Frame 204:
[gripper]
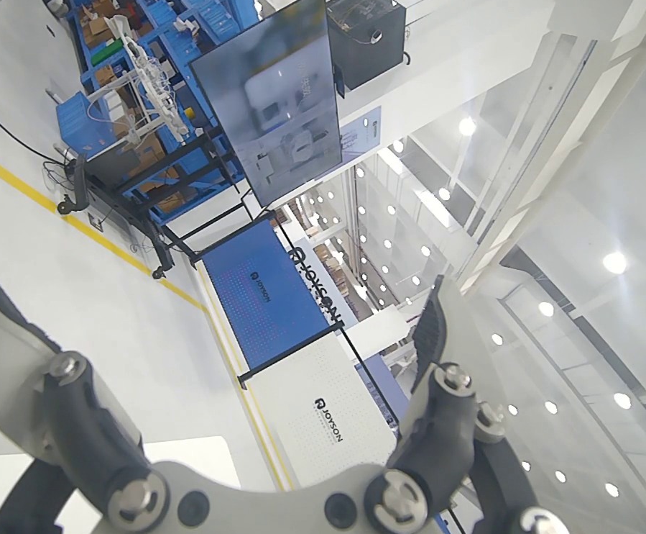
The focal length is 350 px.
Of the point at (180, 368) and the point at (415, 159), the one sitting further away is the point at (415, 159).
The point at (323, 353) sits 10.5 ft from the camera.
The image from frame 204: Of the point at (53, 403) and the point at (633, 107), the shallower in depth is the point at (53, 403).
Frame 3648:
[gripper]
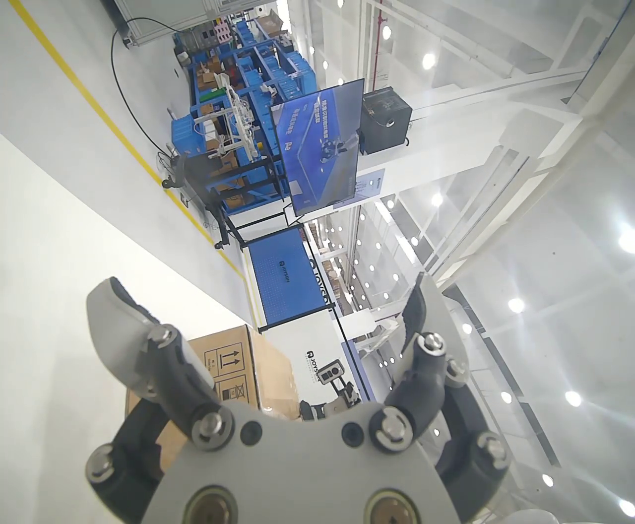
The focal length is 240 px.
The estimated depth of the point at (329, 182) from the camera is 9.0 ft.
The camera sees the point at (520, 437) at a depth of 14.1 ft.
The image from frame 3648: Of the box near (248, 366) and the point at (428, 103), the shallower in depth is the box near (248, 366).
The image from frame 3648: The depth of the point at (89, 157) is 4.0 ft.
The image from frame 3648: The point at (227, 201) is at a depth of 10.5 ft.
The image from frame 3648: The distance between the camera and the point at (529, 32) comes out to 9.4 ft.
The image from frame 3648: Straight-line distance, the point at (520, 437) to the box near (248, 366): 22.3 ft.
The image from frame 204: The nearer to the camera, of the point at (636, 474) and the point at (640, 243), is the point at (640, 243).
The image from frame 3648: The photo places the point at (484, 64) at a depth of 10.9 ft.
